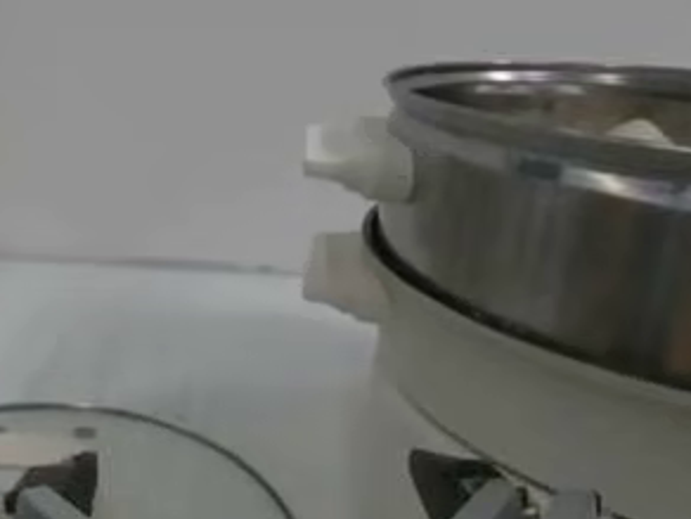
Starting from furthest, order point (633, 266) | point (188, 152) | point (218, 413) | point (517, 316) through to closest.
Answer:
point (188, 152), point (218, 413), point (517, 316), point (633, 266)

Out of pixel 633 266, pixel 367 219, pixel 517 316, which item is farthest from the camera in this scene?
pixel 367 219

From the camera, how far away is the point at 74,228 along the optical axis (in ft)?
2.305

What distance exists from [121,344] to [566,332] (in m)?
0.378

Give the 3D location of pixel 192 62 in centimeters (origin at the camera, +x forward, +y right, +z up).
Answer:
(66.4, -13.3, 16.9)

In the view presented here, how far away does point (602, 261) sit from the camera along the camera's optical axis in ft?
0.850

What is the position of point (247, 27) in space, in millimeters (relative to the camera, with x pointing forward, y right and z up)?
(659, -85, 196)

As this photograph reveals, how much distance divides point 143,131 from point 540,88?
1.174ft

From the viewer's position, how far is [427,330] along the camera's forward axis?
321 millimetres

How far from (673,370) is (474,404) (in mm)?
76

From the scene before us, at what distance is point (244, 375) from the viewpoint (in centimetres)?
54.0

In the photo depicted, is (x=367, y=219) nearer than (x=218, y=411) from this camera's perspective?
Yes

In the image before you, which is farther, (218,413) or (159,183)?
(159,183)

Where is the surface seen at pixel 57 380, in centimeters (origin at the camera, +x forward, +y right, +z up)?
(50.4, -19.5, -8.2)

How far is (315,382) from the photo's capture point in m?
0.541

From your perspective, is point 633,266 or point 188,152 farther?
point 188,152

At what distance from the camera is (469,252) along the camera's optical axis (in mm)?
296

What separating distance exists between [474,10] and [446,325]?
43.5cm

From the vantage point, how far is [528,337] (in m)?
0.281

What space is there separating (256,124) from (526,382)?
453mm

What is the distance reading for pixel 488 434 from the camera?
1.012 ft

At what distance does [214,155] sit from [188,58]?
0.286 ft

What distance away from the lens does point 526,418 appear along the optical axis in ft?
0.963
